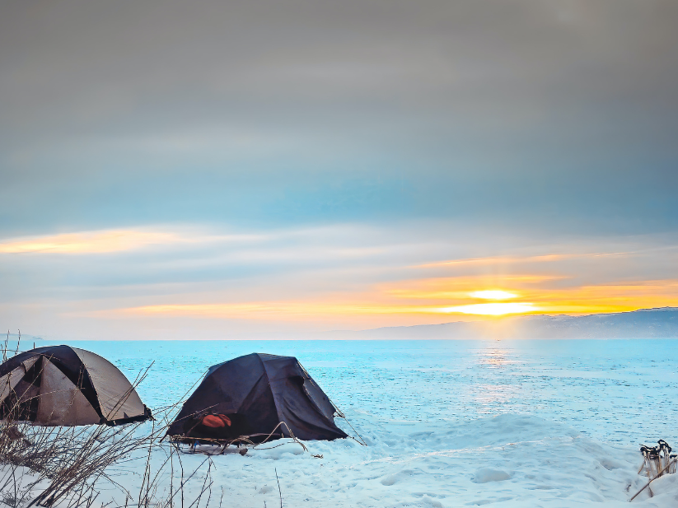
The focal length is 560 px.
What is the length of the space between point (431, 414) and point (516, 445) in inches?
348

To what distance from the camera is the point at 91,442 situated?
3613mm

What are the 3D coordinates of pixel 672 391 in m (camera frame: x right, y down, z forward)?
(16.95, 7.13, 30.19)

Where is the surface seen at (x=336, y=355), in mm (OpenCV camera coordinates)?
(-455, 13304, 72485)

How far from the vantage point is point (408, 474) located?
8.80 metres

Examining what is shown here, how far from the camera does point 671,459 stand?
8332mm

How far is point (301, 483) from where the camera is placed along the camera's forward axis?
330 inches

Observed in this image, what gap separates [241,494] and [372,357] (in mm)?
56520

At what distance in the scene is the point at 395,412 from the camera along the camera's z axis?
61.3 ft

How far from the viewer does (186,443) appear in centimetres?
1044

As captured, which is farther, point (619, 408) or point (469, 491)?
point (619, 408)

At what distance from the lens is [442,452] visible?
10.2 meters

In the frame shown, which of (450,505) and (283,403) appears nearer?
(450,505)

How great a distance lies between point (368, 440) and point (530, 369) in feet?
127

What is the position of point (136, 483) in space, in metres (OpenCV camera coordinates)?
(-2.80, 3.18, 7.38)

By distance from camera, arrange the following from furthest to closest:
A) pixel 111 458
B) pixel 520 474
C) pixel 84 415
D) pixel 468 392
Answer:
pixel 468 392
pixel 84 415
pixel 520 474
pixel 111 458

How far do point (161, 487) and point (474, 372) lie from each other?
36369 mm

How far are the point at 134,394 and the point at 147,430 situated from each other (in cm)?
123

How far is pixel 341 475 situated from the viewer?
29.3 feet

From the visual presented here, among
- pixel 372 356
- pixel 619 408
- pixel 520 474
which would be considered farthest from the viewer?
pixel 372 356

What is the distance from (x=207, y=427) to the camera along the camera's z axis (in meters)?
10.6

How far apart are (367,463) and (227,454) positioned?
100 inches

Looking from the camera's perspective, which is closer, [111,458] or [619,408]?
[111,458]
